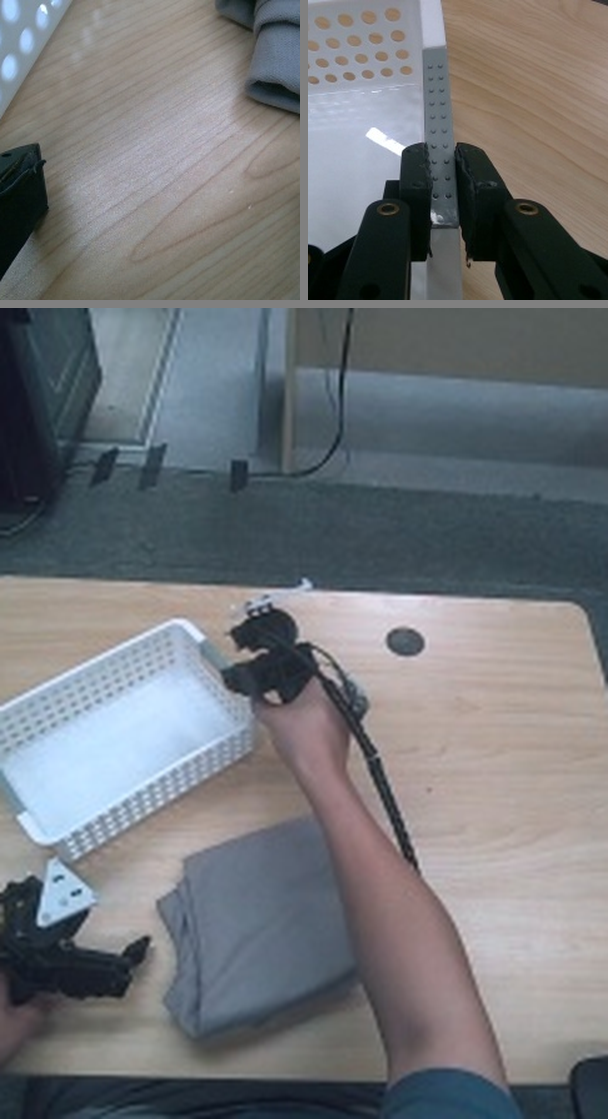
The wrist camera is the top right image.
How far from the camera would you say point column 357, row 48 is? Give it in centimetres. Approx. 17.5 centimetres
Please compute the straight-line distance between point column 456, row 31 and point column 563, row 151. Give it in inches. Approx. 5.1 inches
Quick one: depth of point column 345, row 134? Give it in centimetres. Approx. 18.9 centimetres
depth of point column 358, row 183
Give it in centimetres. Approx. 17.4 centimetres
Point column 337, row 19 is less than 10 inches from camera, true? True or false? True
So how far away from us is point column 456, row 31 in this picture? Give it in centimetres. Approx. 22.9 centimetres
